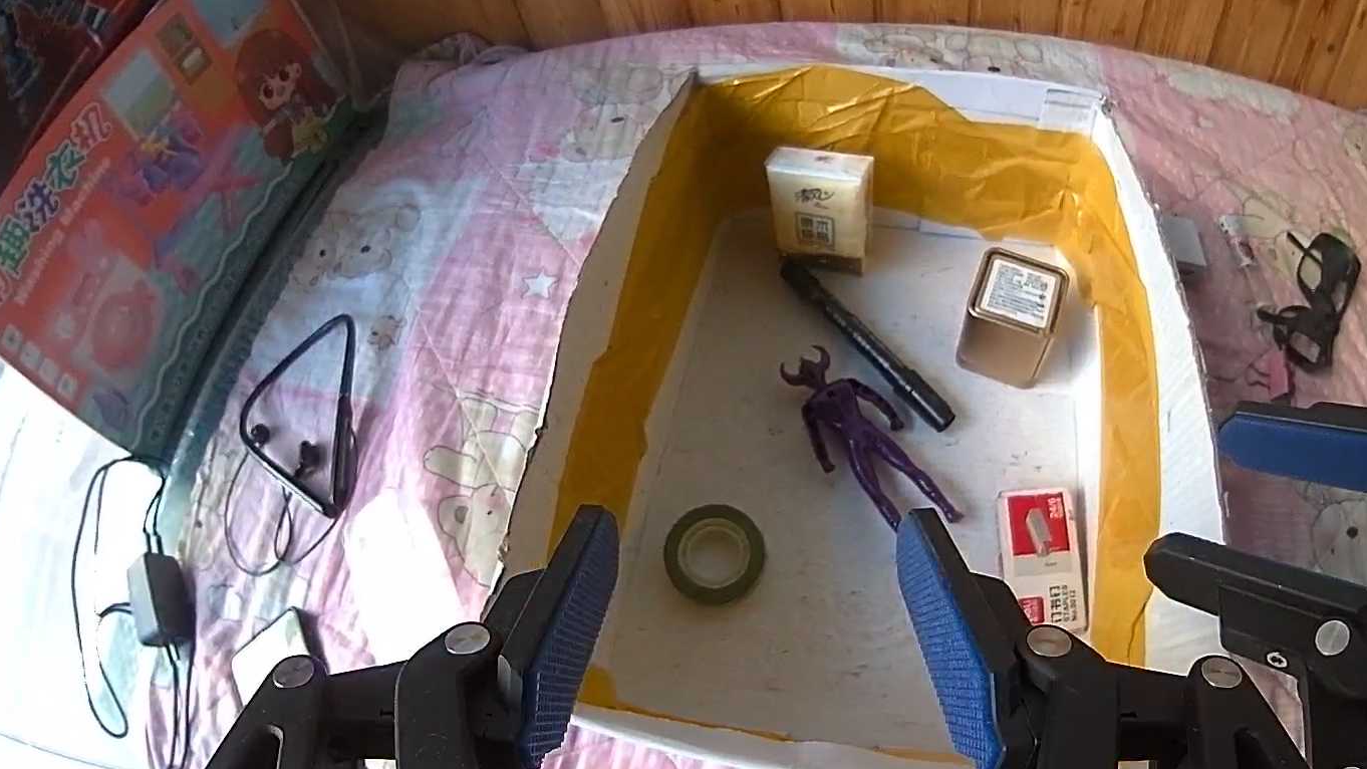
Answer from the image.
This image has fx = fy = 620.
**Question:** Hey, the place where the tissue pack seen at (820,205) is: how would the small grey block seen at (1186,240) have to move to get there, in the camera's left/right, up/down and forward/back? Measure in inches. A rough figure will do. Positive means right and down and forward. Answer in JSON.
**Answer:** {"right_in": -10, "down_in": 0, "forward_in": 0}

**Question:** If you start at the cardboard box seen at (600,314) and move toward the staple packet in the picture, do you go down or up? Answer in JSON.
**Answer:** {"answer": "down"}

**Question:** Which way along the image's horizontal axis does the gold tin seen at (1011,314) need to go to meet the neckband earphone? Reply with left or right. Answer in JSON.
**Answer:** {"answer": "left"}

